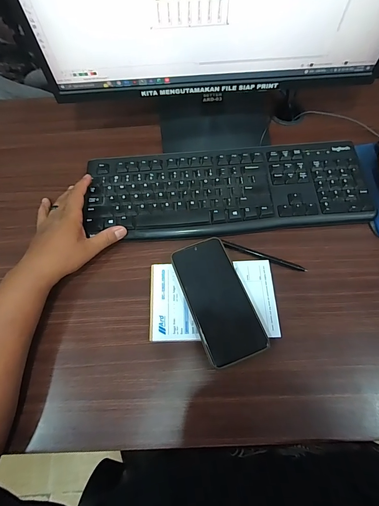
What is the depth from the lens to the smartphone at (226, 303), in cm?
37.5
